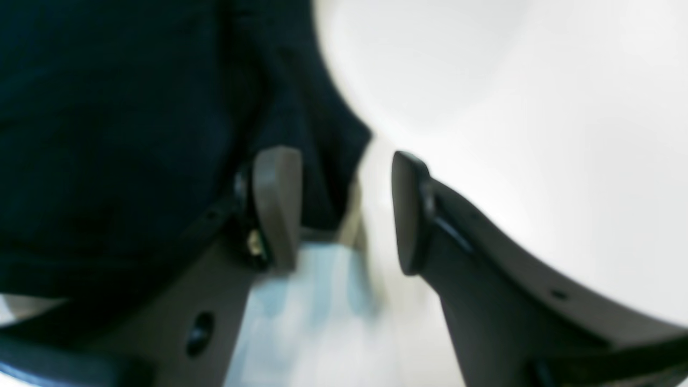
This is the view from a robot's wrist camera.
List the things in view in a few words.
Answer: dark cloth, gripper jaws, white surface
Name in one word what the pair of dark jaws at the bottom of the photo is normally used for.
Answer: gripping
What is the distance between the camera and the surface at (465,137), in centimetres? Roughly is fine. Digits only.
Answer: 15
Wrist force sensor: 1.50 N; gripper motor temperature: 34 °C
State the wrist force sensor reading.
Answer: 1.50 N
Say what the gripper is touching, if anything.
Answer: a dark blue cloth
